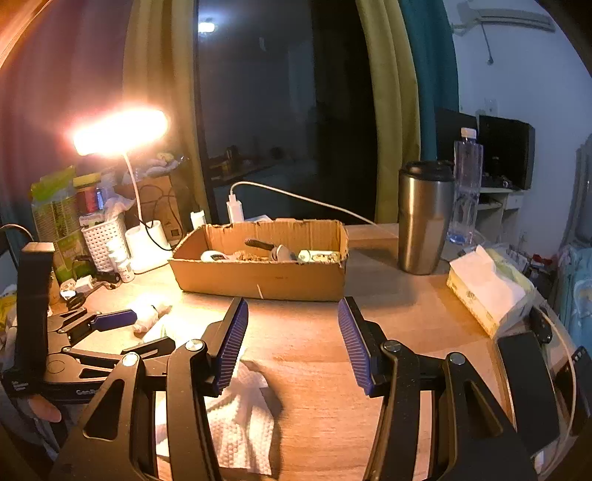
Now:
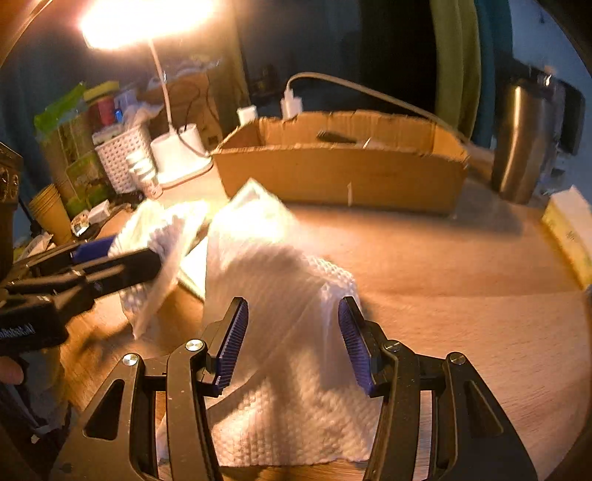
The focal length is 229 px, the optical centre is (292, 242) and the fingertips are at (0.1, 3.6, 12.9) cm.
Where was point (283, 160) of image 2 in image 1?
[213, 270]
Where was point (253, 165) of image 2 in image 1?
[194, 271]
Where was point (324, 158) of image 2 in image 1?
[239, 269]
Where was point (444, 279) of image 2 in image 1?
[321, 350]
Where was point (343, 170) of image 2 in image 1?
[253, 276]
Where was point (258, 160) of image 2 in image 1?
[197, 268]
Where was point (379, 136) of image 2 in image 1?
[294, 236]
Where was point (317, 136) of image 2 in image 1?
[244, 242]
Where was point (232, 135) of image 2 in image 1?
[185, 240]
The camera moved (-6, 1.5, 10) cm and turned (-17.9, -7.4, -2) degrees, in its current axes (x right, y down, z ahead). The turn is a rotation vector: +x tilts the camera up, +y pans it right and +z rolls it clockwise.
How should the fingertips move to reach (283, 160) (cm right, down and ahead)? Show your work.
In image 1: (213, 270)
Lens distortion: too large to triangulate
Depth by eye: about 20.4 cm
Right of the camera: about -0.9 cm
Down from the camera: about -7.6 cm
From the fingertips = (right, down, depth) - fingertips = (-0.9, -7.6, 20.4) - (0.1, 3.6, 12.9) = (-1.0, -11.2, 7.5) cm
Would closing now pinch that exact spot? no
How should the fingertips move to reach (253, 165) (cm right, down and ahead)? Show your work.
In image 1: (194, 271)
Lens distortion: too large to triangulate
Depth by eye: about 21.8 cm
Right of the camera: about -3.9 cm
Down from the camera: about -7.7 cm
From the fingertips = (right, down, depth) - fingertips = (-3.9, -7.7, 21.8) - (0.1, 3.6, 12.9) = (-4.0, -11.3, 8.9) cm
Would closing now pinch that exact spot? no
